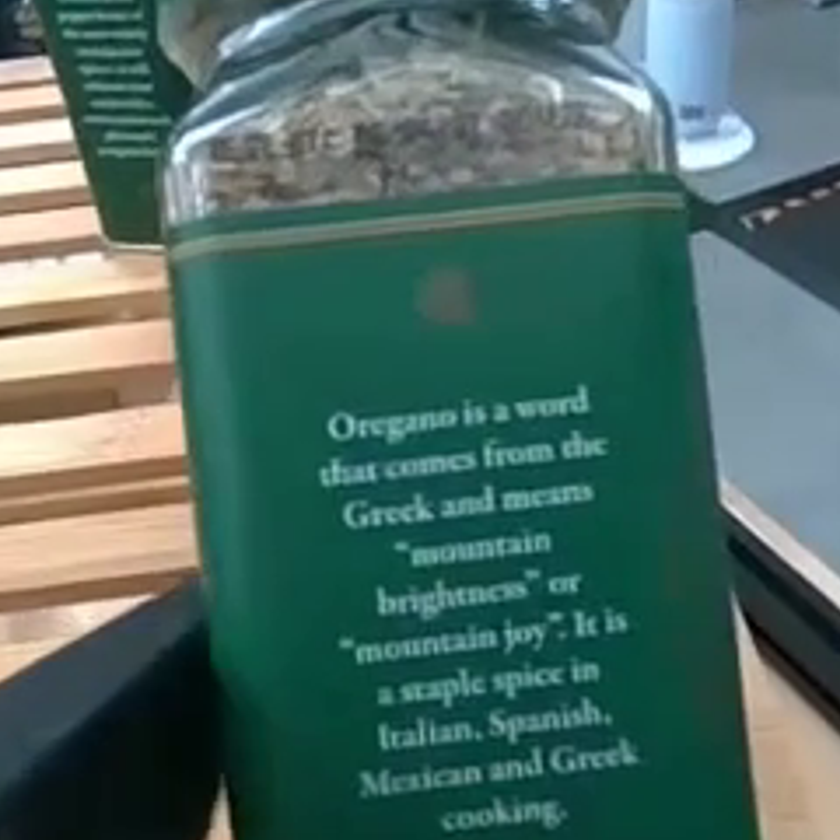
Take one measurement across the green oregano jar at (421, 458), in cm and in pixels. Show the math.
Physical size ≈ 4.0 cm
Endpoints: (197, 484), (708, 425)
Size in pixels = √((708 - 197)² + (484 - 425)²) = 514 px
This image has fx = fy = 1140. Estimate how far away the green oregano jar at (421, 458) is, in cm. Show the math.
Depth = focal length × physical size / size in pixels = 1140 × 4.0 / 514 = 8.9 cm
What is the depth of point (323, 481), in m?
0.09
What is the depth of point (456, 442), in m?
0.09
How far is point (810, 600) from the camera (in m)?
0.36
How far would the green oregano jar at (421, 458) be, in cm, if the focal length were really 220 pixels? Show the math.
Depth = focal length × physical size / size in pixels = 220 × 4.0 / 514 = 1.7 cm
